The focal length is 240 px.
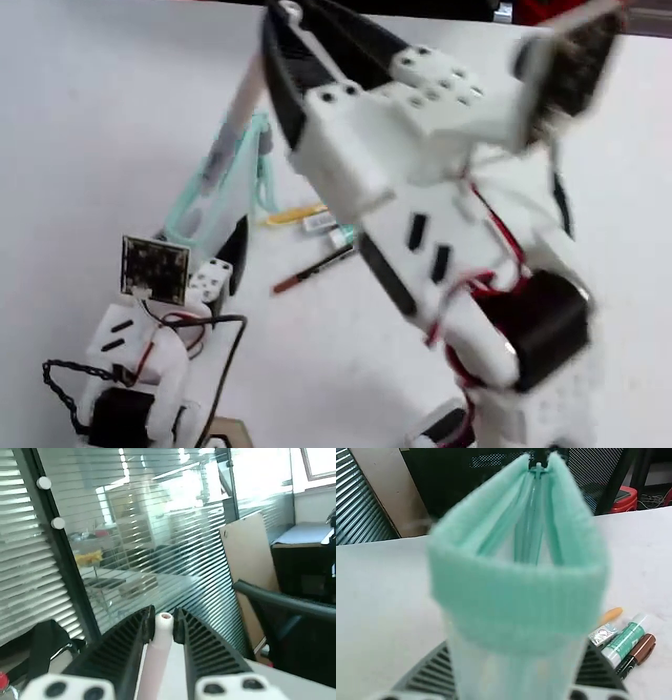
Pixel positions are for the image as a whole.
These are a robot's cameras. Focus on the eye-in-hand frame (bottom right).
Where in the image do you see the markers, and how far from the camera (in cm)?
(625, 638), 23.6 cm

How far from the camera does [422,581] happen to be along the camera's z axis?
12.79 inches

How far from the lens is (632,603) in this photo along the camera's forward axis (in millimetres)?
281

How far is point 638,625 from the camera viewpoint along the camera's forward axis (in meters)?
0.25

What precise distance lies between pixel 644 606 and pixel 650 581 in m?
0.04

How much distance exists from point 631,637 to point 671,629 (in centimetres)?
5.5

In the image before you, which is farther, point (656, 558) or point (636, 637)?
point (656, 558)

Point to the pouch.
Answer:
[516,589]

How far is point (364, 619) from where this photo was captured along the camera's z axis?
287 mm

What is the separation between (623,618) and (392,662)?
25.3 cm

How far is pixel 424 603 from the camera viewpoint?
0.979 ft

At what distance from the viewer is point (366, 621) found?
284 mm

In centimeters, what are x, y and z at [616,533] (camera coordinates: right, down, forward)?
(18.3, -6.0, 37.2)

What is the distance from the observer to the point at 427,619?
281mm

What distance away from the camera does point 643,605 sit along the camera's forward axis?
0.28 m

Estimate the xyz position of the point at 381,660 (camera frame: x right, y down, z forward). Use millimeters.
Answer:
(-123, 92, 250)

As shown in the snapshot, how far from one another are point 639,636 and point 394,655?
25.2cm

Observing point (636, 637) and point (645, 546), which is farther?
point (645, 546)
